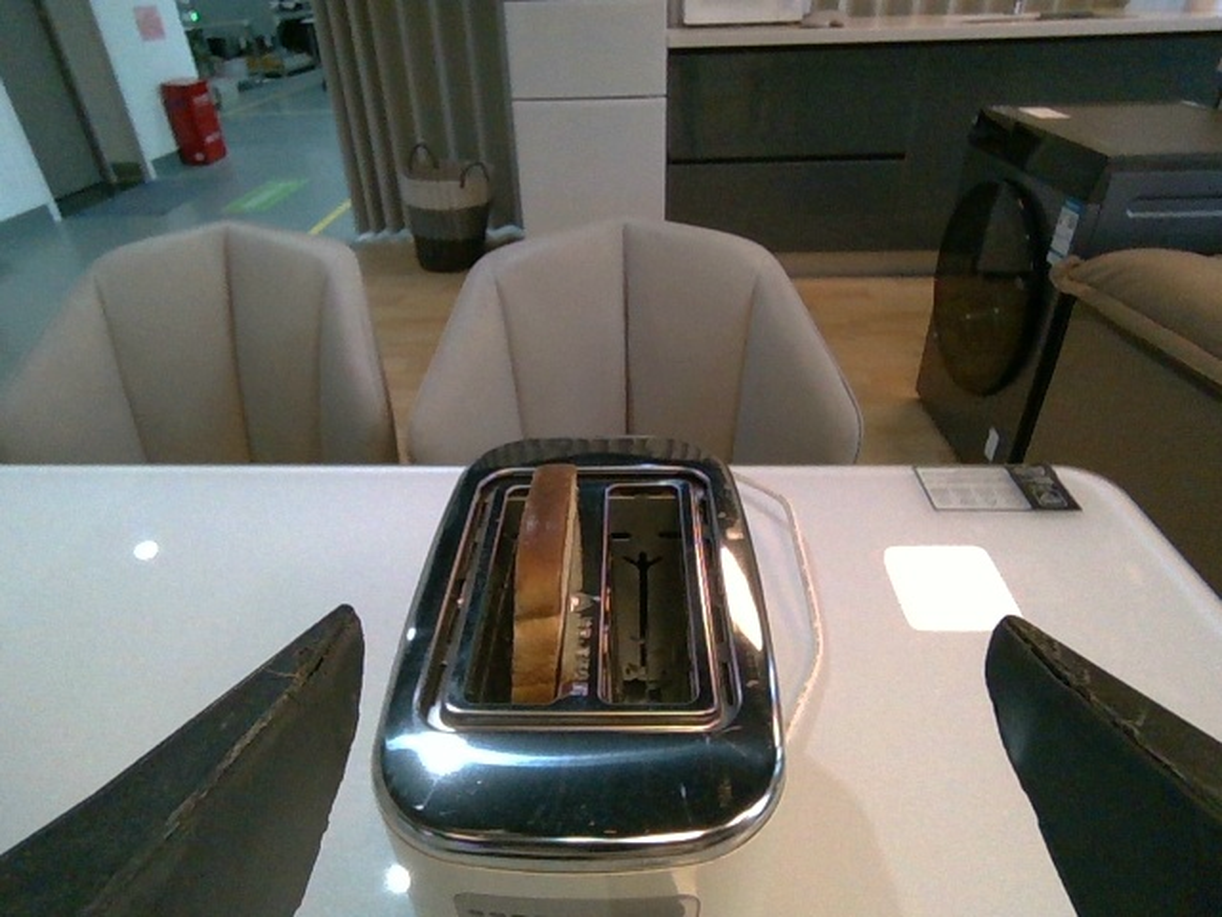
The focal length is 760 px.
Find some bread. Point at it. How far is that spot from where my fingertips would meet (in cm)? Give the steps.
Where the fingertips would meet: at (670, 637), depth ≈ 10.0 cm
Bread: at (550, 574), depth ≈ 30.1 cm
Forward = object depth - fingertip depth = 30.1 - 10.0 = 20.1 cm
Right of the fingertips ≈ -3.2 cm
Down from the fingertips ≈ 2.0 cm
Straight-line distance = √(forward² + right² + down²) = √(20.1² + (-3.2)² + 2.0²) = 20.5 cm
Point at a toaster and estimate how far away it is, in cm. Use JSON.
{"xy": [575, 767], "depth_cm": 26.4}
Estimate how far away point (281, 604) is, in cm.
61.3
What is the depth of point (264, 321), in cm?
94.1
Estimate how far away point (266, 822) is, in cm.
7.7
